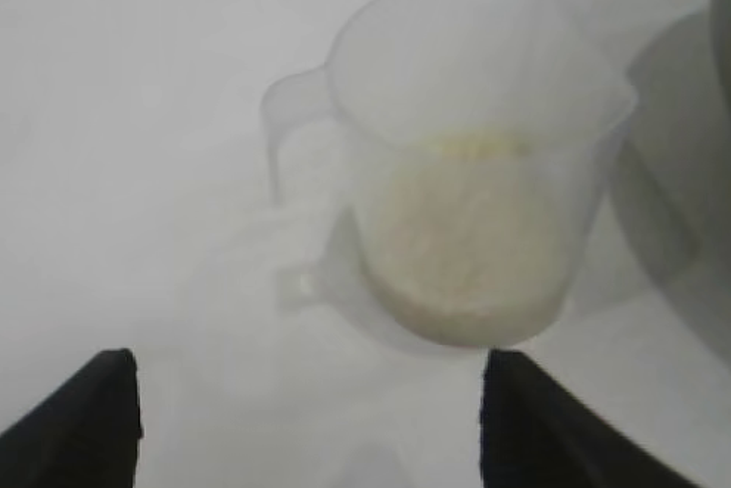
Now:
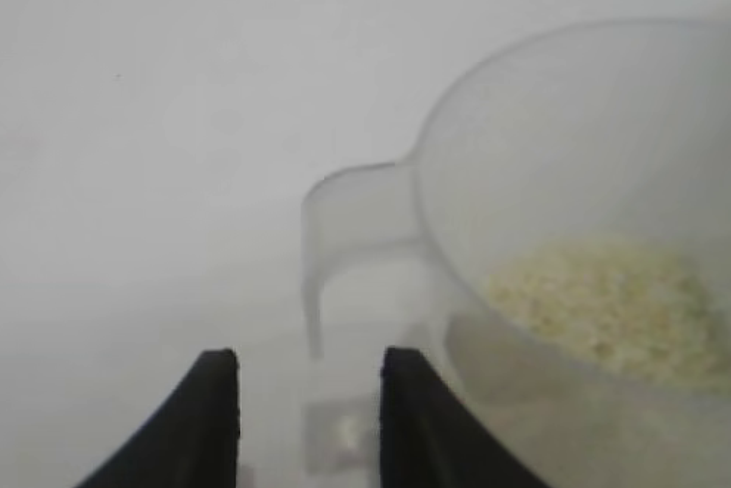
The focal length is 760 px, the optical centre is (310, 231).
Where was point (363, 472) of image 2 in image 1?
[320, 306]
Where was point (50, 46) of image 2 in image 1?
[25, 40]
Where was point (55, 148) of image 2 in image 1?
[47, 118]
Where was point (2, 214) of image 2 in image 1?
[15, 171]
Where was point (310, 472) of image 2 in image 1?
[282, 311]
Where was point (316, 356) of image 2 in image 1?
[277, 239]
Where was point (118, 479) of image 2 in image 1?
on the gripper
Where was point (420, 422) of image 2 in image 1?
on the gripper
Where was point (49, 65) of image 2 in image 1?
[27, 55]
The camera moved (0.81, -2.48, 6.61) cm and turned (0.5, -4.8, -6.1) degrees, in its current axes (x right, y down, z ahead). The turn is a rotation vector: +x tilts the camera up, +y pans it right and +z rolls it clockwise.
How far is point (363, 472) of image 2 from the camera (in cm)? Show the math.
In image 1: (320, 306)
Lens distortion: small
Corrected for the turn = (320, 306) rotated by (-0.5, 4.8, 6.1) degrees = (375, 317)
Shift in y = 317 - 472 = -155 px
Pixels from centre = 317 - 231 = 86 px
Depth = (focal length * move down - pixels from centre * move ahead) / shift = (760 * (-2.48) - 86 * 6.61) / (-155) = (-1884.8 - 568.46) / (-155) = -2453.26 / (-155) = 15.8 cm
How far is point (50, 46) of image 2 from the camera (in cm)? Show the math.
In image 1: (25, 40)
Lens distortion: small
Corrected for the turn = (25, 40) rotated by (-0.5, 4.8, 6.1) degrees = (117, 27)
Shift in x = 117 - 50 = 67 px
Pixels from centre = 117 - 310 = -193 px
Depth = (focal length * move right - pixels from centre * move ahead) / shift = (760 * 0.81 - (-193) * 6.61) / 67 = (615.6 - (-1275.73)) / 67 = 1891.33 / 67 = 28.2 cm
